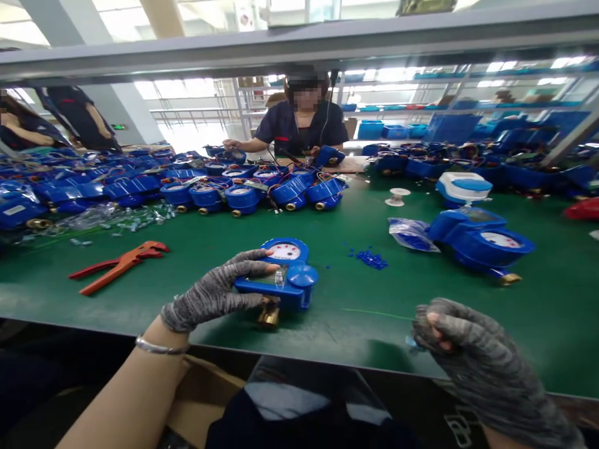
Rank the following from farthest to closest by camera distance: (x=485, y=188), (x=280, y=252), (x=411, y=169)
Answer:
1. (x=411, y=169)
2. (x=485, y=188)
3. (x=280, y=252)

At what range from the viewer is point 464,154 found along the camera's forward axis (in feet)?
2.961

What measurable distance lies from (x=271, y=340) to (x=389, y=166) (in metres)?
0.916

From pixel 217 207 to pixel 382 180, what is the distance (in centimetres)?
71.8

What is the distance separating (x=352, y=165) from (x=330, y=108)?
1.863 ft

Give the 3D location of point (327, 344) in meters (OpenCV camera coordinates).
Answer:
(0.039, 0.228, 0.283)

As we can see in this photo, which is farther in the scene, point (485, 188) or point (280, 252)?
point (485, 188)

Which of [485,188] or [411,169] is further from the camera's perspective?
[411,169]

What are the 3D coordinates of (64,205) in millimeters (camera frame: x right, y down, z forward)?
(-833, -88, 632)

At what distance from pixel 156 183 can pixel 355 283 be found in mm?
775

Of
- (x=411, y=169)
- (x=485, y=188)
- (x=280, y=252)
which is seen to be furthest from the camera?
(x=411, y=169)

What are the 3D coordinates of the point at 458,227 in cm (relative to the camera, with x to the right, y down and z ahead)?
(30.9, 0.8, 39.6)

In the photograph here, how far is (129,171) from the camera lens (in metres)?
0.735

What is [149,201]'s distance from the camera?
672 mm

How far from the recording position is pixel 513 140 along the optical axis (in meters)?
0.833

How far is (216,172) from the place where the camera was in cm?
75.1

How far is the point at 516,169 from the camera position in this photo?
0.730 meters

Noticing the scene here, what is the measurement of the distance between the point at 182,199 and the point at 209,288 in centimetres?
49.2

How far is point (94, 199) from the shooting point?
63.2 cm

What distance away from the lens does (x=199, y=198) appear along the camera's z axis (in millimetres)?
566

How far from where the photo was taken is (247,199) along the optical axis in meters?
0.552

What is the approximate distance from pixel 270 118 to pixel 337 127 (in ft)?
1.445
